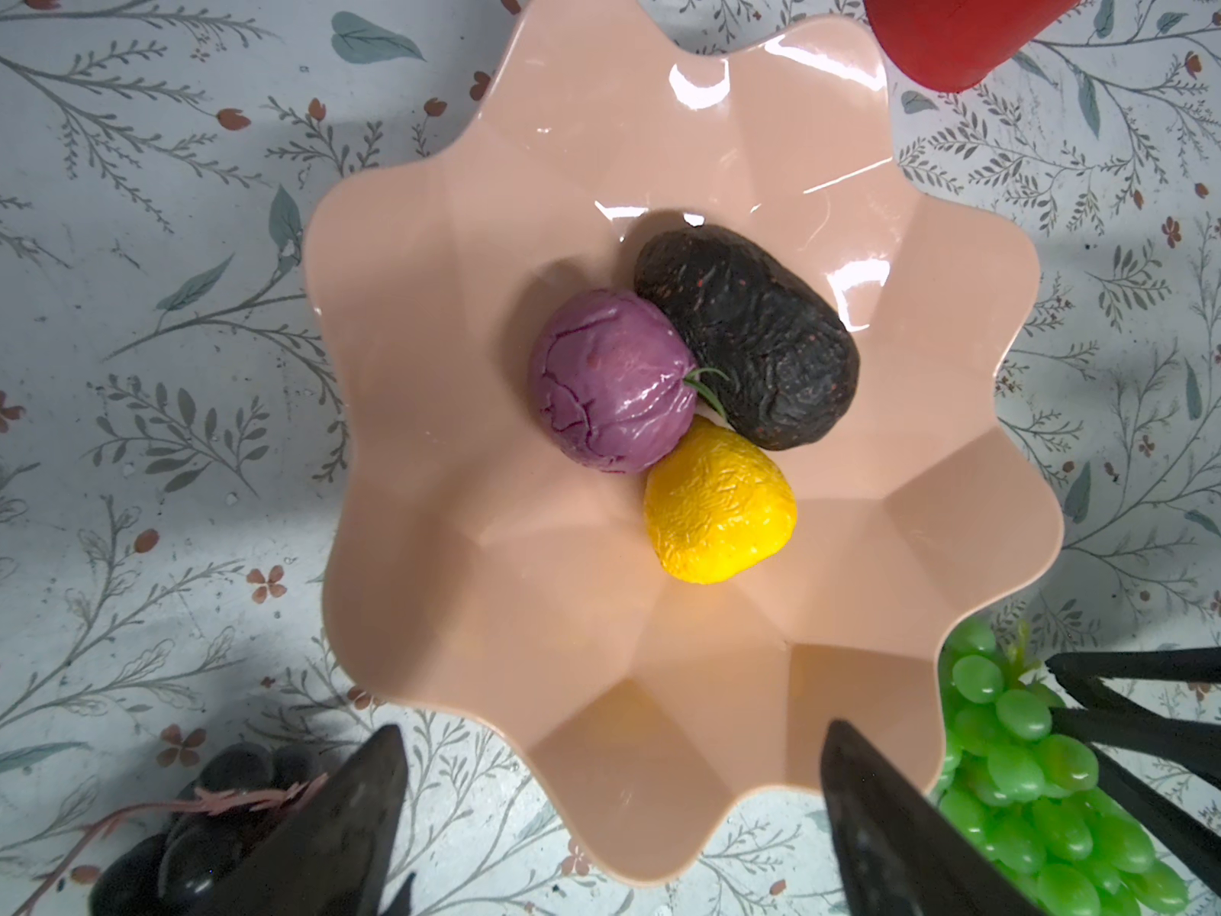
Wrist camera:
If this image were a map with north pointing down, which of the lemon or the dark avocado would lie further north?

the lemon

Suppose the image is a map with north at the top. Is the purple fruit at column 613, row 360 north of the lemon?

yes

